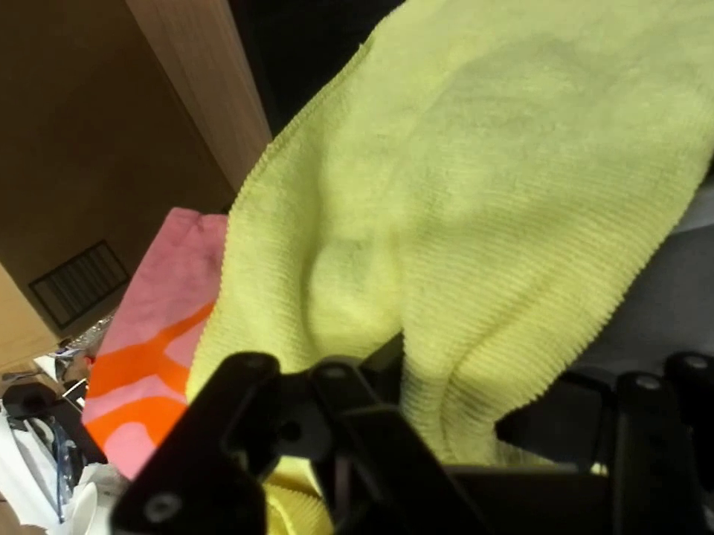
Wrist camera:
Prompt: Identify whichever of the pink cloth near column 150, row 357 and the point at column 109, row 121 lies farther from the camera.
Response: The point at column 109, row 121, I'd say.

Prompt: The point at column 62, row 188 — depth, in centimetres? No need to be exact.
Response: Close to 41 centimetres.

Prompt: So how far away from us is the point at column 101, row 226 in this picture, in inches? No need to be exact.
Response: It's about 17 inches away.

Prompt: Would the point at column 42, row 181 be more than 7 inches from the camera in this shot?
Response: Yes

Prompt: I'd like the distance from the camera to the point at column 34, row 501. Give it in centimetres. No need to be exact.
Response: Close to 101 centimetres.

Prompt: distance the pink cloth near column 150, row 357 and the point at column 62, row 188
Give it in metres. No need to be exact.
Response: They're about 0.26 metres apart.

